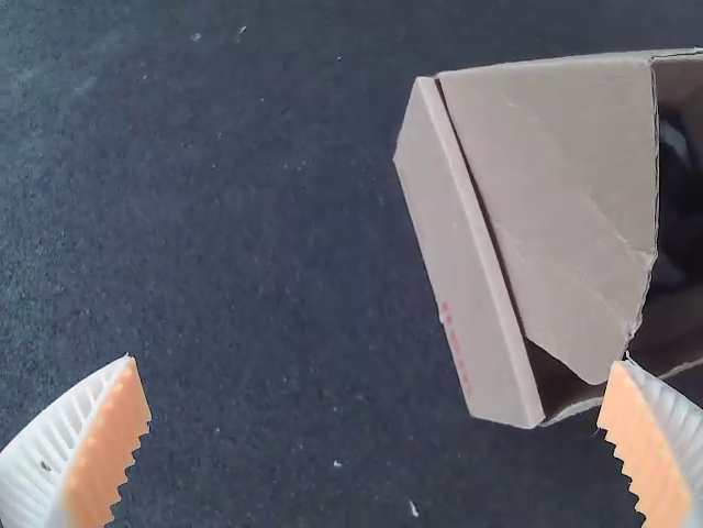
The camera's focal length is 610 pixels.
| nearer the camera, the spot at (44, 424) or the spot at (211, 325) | The spot at (44, 424). |
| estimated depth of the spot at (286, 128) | 0.29 meters. |
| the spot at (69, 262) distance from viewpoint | 0.27 meters. |
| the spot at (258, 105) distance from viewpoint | 0.29 meters. |
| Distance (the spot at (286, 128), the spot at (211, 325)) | 0.10 meters. |
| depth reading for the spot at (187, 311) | 0.27 meters. |
